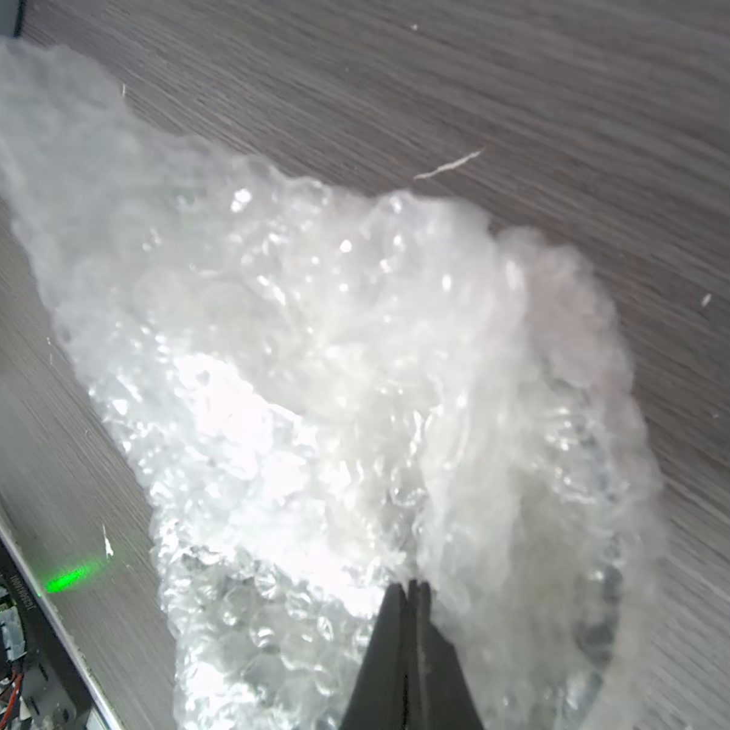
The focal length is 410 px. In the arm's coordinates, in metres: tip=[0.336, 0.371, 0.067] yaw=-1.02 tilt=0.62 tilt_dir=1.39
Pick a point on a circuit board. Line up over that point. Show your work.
Circuit board: pixel (14, 587)
Where the gripper would land: (491, 521)
Error right in the picture ≈ -0.380 m
Error up in the picture ≈ -0.123 m
Picture right, in the arm's axes = (cos(yaw), sin(yaw)) = (cos(-1.02), sin(-1.02)) = (0.523, -0.852)
Picture up, in the arm's axes = (-sin(yaw), cos(yaw)) = (0.852, 0.523)
Move = error right × picture right + error up × picture up = -0.380 × (0.523, -0.852) + (-0.123) × (0.852, 0.523) = (-0.304, 0.259) m
New position = tip + move = (0.336, 0.371) + (-0.304, 0.259) = (0.032, 0.630) m
Distance to move = √((-0.304)² + 0.259²) = 0.399 m
Lined up already (within 0.02 m)? 0.399 ≥ 0.02, so no
